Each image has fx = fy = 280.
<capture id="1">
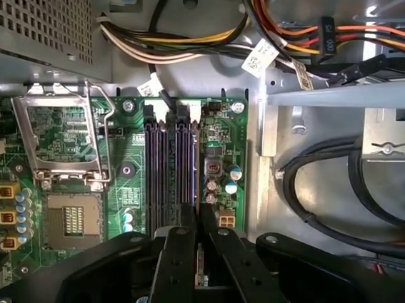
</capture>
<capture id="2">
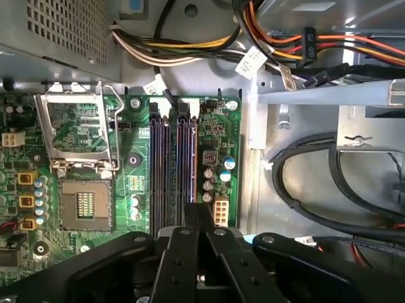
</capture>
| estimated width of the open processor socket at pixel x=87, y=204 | 3.9 cm |
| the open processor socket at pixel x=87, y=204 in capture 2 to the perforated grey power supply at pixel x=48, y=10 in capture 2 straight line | 15.7 cm |
